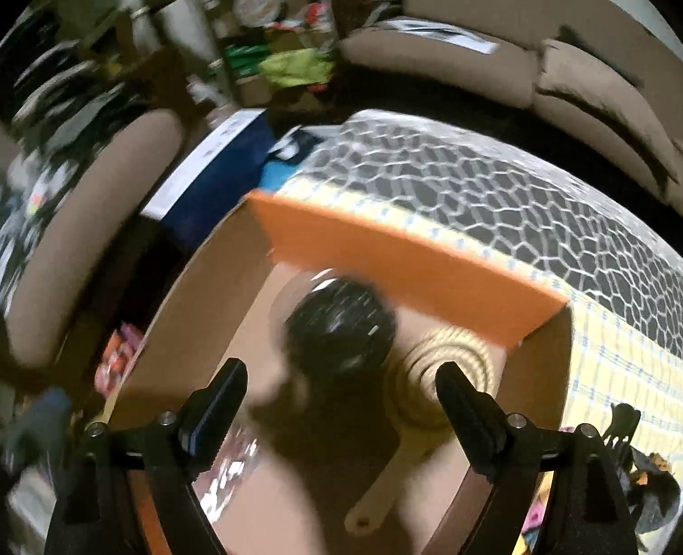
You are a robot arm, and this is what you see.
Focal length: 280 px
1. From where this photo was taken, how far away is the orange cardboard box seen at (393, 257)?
About 17.8 cm from the camera.
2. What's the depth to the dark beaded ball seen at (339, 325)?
Depth: 17.0 cm.
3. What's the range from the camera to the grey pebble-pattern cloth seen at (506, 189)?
The camera is 28.6 cm from the grey pebble-pattern cloth seen at (506, 189).
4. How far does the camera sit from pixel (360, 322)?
17.1 cm, roughly.
